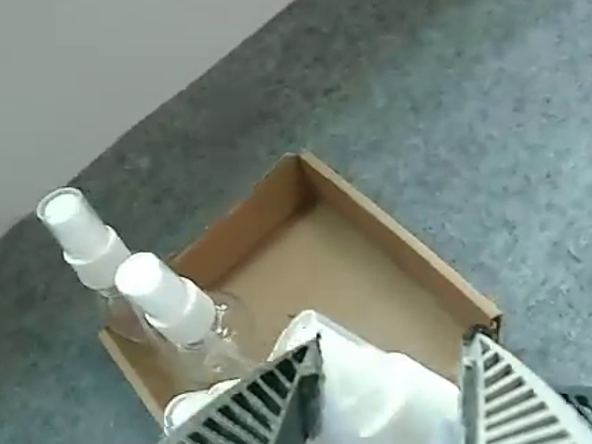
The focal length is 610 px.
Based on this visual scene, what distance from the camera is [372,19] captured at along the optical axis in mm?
449

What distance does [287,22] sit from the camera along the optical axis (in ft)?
1.558

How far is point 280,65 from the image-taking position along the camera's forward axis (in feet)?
1.493

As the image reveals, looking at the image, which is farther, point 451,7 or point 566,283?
point 451,7

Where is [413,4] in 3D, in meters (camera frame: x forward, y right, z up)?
(0.444, 0.084, 0.154)

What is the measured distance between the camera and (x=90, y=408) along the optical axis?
0.365 meters

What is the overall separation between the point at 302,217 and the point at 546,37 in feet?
0.644

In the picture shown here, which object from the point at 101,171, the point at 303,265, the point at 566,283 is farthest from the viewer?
the point at 101,171

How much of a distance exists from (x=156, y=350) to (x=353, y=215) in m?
0.143

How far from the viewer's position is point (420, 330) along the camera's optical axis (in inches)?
12.71

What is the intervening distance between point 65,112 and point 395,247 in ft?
0.818

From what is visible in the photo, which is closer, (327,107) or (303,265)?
(303,265)

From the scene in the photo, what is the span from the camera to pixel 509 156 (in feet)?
1.179

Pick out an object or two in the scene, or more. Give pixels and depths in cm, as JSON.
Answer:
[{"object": "box", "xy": [365, 279], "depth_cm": 34.8}]

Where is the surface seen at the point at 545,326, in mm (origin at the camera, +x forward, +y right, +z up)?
(304, 127, -53)

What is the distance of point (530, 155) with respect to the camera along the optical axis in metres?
0.356

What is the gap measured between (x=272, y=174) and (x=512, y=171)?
0.459ft

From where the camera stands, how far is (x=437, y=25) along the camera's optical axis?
428 mm
